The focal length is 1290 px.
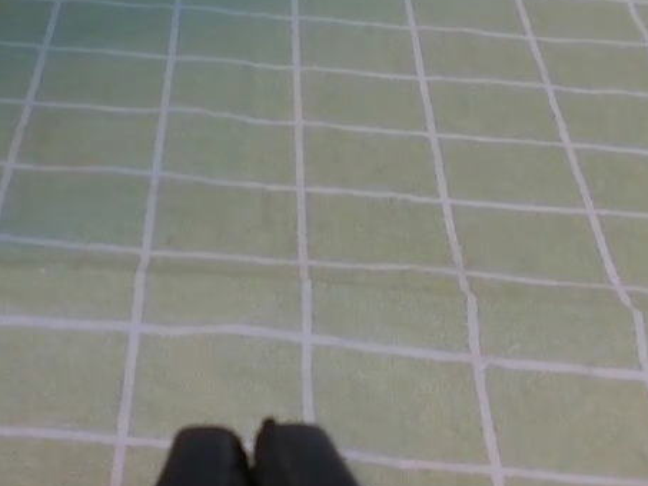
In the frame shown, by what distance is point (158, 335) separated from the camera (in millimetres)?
372

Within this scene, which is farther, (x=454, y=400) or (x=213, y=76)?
(x=213, y=76)

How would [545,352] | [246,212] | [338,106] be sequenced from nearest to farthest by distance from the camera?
[545,352], [246,212], [338,106]

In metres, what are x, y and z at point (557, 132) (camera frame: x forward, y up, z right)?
(0.488, 0.041, 0.086)

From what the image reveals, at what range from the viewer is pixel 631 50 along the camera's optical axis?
546 millimetres

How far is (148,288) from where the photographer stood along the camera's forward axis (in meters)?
0.388

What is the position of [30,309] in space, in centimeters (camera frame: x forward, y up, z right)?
(37.5, -2.0, -8.6)

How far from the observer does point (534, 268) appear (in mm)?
418

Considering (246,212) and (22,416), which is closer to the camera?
(22,416)

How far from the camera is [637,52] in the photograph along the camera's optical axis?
54.6 centimetres

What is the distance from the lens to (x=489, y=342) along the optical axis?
0.386 m

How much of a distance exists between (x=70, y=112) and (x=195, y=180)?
6.1 cm

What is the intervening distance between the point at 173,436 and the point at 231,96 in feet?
0.575

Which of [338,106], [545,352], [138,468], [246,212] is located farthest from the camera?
[338,106]

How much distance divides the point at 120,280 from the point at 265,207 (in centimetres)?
6.2

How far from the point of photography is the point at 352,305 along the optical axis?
392 mm

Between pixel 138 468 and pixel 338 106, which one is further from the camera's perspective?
pixel 338 106

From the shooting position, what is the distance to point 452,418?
0.358 meters

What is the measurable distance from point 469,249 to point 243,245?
73 mm

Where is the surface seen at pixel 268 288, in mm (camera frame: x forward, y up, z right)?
(394, -14, -17)

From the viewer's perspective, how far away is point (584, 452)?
35.4cm

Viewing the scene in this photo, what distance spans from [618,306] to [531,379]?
48 millimetres

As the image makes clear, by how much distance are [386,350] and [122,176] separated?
116 mm
